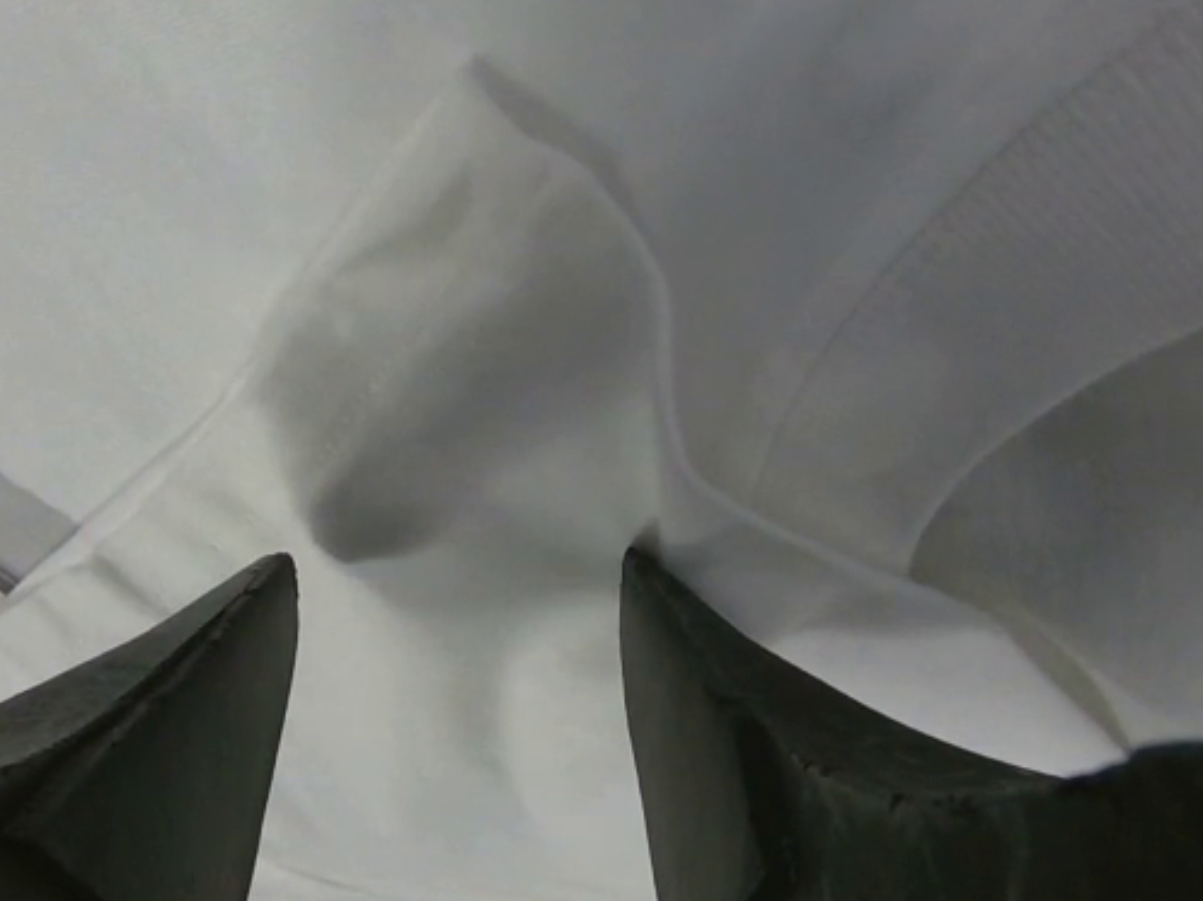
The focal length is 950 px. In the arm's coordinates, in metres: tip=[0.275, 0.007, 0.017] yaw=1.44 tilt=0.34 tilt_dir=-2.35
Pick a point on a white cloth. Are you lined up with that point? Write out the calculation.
White cloth: at (833, 190)
Where the gripper would land: (470, 545)
Gap right in the image ≈ 0.044 m
Gap up in the image ≈ 0.065 m
Image right, in the arm's axes = (cos(yaw), sin(yaw)) = (cos(1.44), sin(1.44)) = (0.130, 0.991)
Image up, in the arm's axes = (-sin(yaw), cos(yaw)) = (-0.991, 0.130)
Move = gap right * image right + gap up * image up = 0.044 * (0.130, 0.991) + 0.065 * (-0.991, 0.130) = (-0.059, 0.052) m
Goal = tip + move = (0.275, 0.007) + (-0.059, 0.052) = (0.216, 0.059) m
Length of the move = sqrt((-0.059)^2 + 0.052^2) = 0.079 m
Lined up (within 0.02 m)? 0.079 >= 0.02, so no
